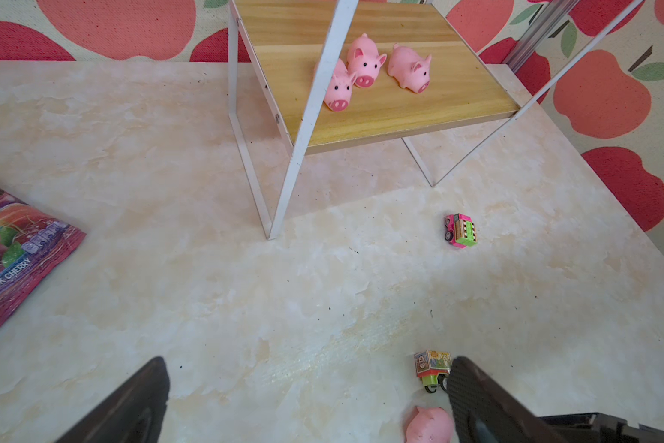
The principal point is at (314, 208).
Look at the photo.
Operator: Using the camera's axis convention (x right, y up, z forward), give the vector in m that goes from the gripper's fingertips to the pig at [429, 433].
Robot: (0.117, -0.157, 0.186)
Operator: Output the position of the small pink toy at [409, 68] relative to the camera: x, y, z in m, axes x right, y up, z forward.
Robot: (0.098, 0.125, 0.285)
